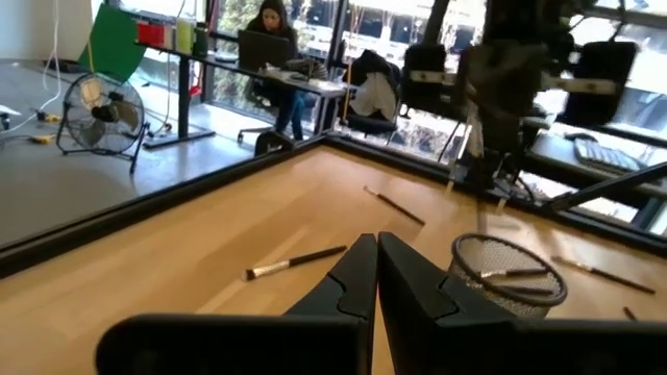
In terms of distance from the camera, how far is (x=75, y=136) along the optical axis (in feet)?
7.71

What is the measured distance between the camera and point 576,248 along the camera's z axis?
0.57 meters

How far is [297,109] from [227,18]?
1.68 meters

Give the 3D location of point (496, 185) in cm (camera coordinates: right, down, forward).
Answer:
(33.9, -1.0, 71.3)

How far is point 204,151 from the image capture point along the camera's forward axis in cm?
290.6

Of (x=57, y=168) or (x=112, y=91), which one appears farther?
(x=112, y=91)

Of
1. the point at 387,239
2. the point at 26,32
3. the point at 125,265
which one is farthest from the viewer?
the point at 26,32

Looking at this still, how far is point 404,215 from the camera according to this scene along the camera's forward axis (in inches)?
22.13

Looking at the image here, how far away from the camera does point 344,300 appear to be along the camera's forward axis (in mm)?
63

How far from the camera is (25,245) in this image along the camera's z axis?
30.1 cm

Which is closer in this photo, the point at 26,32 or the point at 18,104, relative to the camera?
the point at 18,104

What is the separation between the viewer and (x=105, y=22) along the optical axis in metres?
3.27

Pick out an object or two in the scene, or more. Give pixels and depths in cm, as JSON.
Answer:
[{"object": "person", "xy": [272, 19], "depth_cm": 248.1}]

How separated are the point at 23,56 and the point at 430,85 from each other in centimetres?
488.0

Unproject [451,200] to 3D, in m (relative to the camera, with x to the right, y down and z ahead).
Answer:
(0.226, 0.020, 0.662)

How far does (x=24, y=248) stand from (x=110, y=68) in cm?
375.0

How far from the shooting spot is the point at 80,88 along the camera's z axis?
90.17 inches

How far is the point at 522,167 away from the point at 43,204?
2.23 m
